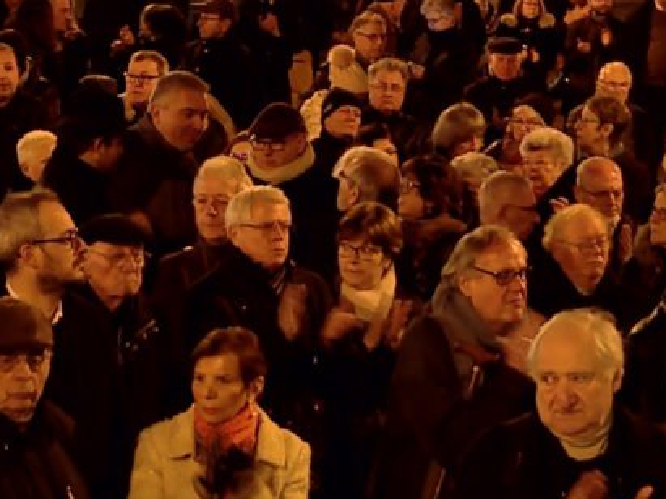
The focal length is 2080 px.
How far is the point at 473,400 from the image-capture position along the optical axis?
6264 mm

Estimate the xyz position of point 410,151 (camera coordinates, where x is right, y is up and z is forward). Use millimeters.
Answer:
(404, 509, 10837)

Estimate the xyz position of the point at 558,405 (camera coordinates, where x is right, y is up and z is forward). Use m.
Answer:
(0.57, -0.39, 5.22)

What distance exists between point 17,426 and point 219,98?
7612mm

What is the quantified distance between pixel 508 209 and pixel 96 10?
25.8 ft

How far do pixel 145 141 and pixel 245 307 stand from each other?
2447 mm

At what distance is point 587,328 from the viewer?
209 inches

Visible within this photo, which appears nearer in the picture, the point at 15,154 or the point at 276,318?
the point at 276,318

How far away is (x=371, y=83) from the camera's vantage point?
10.8m

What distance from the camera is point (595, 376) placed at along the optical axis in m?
5.20

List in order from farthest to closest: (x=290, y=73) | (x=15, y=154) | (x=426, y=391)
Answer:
(x=290, y=73) → (x=15, y=154) → (x=426, y=391)

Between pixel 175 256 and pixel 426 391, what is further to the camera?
pixel 175 256

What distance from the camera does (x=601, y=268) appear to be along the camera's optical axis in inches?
303

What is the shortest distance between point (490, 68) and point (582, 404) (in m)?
7.69

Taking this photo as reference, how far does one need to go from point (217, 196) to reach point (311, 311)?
2.25 feet

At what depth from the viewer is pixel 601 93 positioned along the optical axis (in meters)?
11.4

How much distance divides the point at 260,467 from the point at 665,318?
192cm

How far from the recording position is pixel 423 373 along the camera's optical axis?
20.7 feet

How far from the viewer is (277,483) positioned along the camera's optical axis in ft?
18.9

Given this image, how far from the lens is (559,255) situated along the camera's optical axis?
7.69m

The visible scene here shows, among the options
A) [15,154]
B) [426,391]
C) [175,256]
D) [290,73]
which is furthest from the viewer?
[290,73]

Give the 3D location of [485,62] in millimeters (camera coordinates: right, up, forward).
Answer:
(1002, 1231, 13740)

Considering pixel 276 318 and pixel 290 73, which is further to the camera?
pixel 290 73
